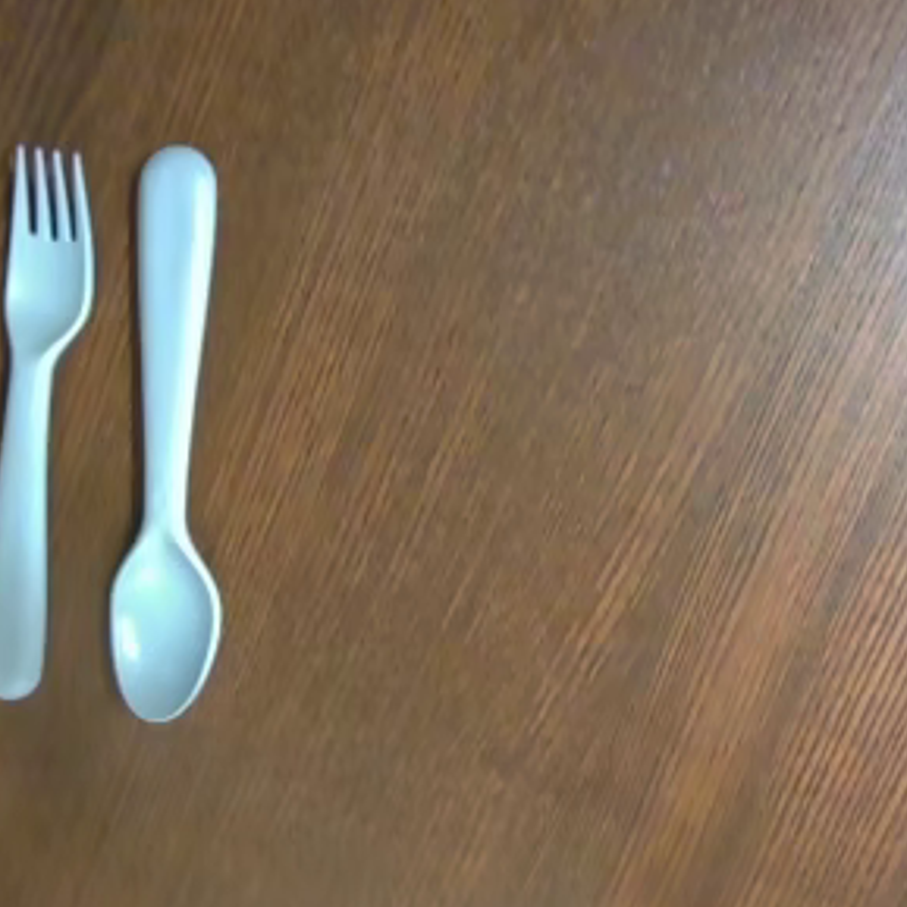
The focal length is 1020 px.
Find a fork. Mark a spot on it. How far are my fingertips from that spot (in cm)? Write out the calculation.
Where the fingertips would meet: pixel (381, 875), depth ≈ 9.5 cm
Fork: pixel (48, 296), depth ≈ 28.9 cm
Ahead = object depth - fingertip depth = 28.9 - 9.5 = 19.4 cm
Right of the fingertips ≈ -9.5 cm
Down from the fingertips ≈ -9.3 cm
Distance = sqrt(ahead^2 + right^2 + down^2) = sqrt(19.4^2 + (-9.5)^2 + (-9.3)^2) = 23.5 cm
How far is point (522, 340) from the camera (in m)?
0.279
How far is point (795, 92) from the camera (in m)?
0.260
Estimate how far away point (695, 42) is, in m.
0.261
